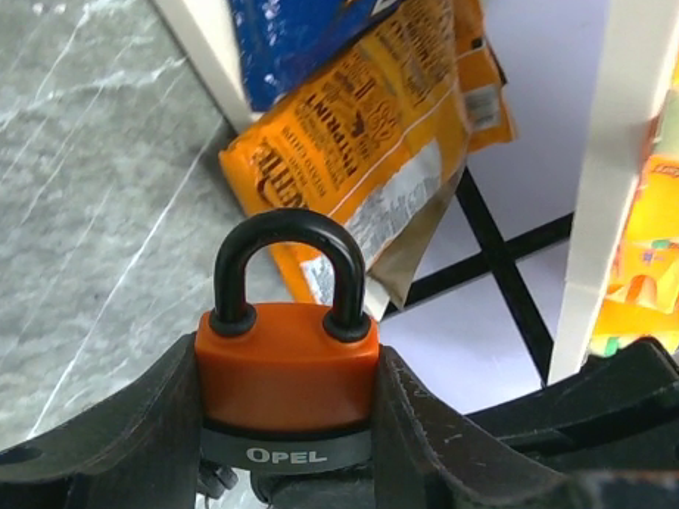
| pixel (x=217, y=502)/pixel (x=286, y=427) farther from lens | Pixel (x=217, y=502) |
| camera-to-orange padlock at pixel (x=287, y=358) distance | 0.124 meters |
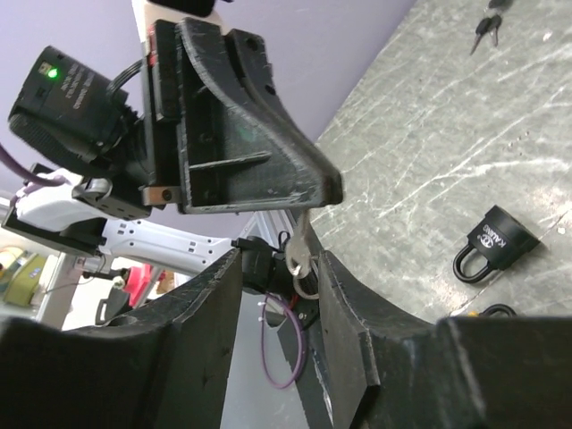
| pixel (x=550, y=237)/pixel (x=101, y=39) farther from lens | Pixel (x=101, y=39) |
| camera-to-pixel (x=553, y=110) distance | 0.395 meters |
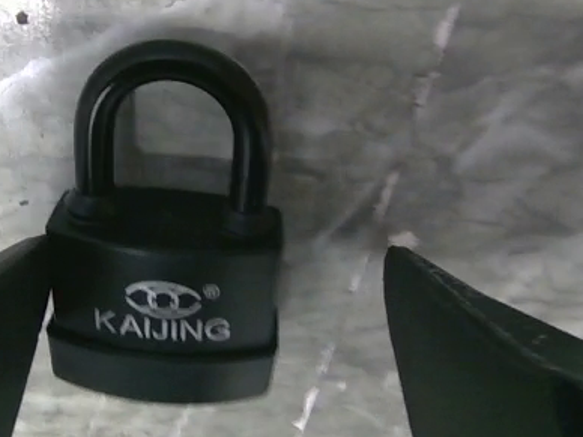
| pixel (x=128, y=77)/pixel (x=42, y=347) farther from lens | Pixel (x=42, y=347) |
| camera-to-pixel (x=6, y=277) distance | 0.116 meters |
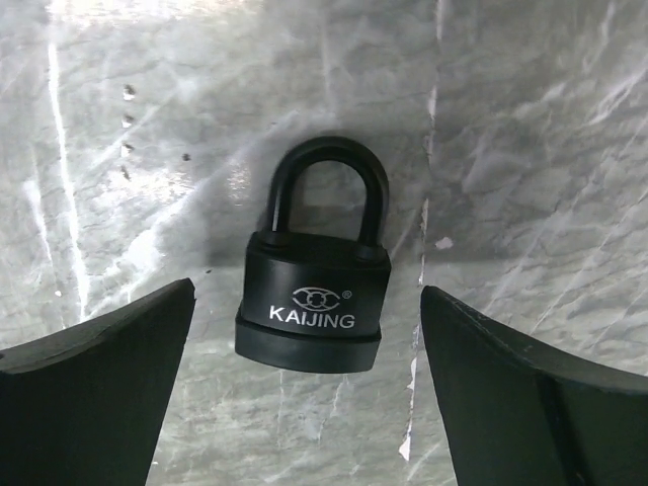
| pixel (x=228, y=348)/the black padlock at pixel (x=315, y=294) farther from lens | Pixel (x=228, y=348) |
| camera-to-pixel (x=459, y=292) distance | 0.175 meters |
